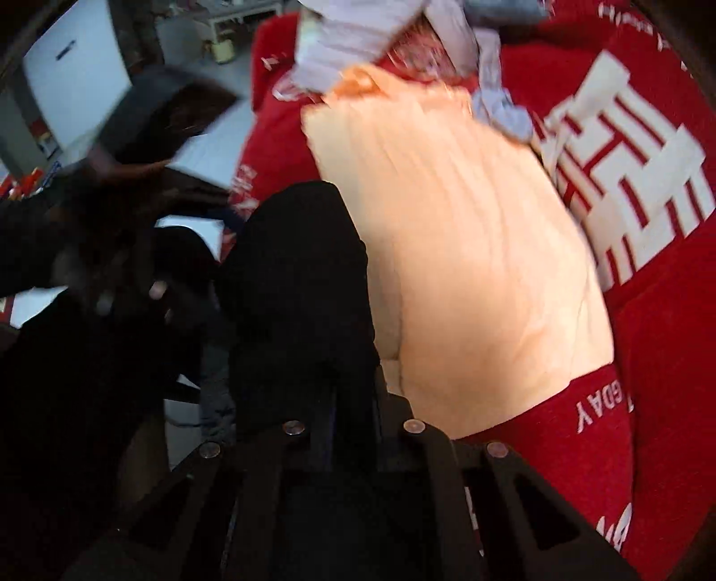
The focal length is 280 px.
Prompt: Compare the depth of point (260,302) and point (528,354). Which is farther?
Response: point (528,354)

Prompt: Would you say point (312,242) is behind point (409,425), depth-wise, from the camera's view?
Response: yes

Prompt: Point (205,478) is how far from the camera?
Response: 2.1 inches

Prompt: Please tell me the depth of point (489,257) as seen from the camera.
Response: 10.2 inches

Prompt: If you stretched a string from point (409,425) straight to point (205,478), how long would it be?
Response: 2.4 inches

